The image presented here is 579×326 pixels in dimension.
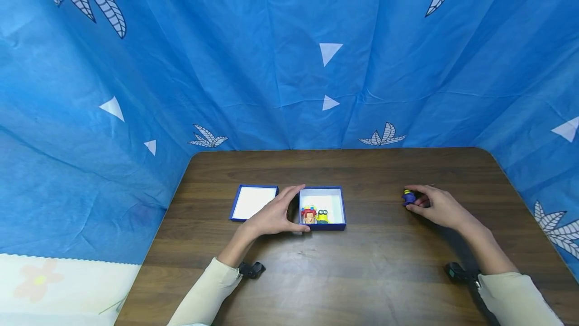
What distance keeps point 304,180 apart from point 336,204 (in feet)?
0.431

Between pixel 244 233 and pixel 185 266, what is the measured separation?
0.222m

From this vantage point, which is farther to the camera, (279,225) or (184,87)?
(184,87)

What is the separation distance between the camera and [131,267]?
1.718 feet

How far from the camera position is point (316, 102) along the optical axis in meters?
0.567

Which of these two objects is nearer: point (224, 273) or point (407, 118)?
point (224, 273)

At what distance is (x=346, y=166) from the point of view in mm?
679

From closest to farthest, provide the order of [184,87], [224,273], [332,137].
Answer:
[224,273] → [184,87] → [332,137]

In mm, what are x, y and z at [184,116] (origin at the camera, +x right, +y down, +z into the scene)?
(-325, -159, 639)

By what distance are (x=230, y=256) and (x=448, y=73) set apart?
2.172 feet

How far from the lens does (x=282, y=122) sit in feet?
2.062

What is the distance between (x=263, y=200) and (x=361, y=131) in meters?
0.374

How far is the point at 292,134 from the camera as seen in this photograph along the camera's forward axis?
67.8 centimetres

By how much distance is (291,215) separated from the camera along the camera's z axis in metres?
0.594

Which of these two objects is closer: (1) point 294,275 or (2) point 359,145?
(1) point 294,275

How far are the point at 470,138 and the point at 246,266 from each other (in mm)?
763

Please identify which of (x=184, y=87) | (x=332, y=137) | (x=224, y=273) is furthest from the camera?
(x=332, y=137)

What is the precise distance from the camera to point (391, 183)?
0.616 meters

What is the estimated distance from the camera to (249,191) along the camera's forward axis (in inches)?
24.94

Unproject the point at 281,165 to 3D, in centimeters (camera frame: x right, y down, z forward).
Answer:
(-3.1, 0.9, 70.2)

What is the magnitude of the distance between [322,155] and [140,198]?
0.553 meters

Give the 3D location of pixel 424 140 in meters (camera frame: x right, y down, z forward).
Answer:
(0.424, -0.078, 0.657)

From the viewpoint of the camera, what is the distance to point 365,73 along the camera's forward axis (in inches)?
19.43
